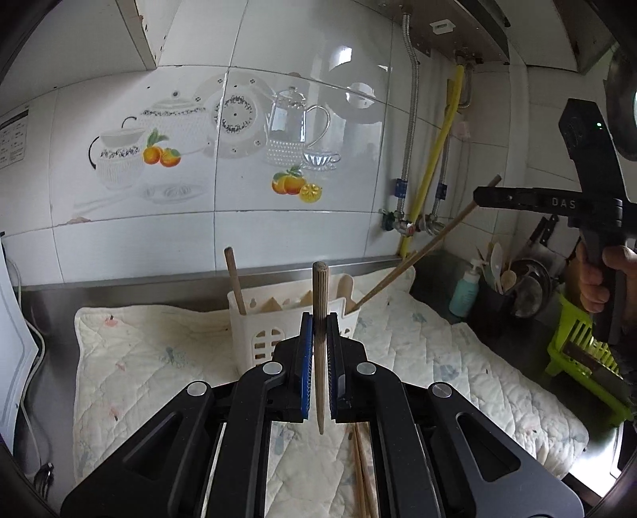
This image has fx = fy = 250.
(1) Find the depth of point <372, 149>. Use cm. Reply in plain English.
Solution: That's 47.6 cm.
(2) Depth ordering question: point <350, 426> in front of point <390, 210> relative to the camera? (Y/N)
Solution: Y
(3) What depth does the camera see point <500, 199> at? Use cm. Reply in plain English.
Solution: Point <500, 199> sits about 17.5 cm away.
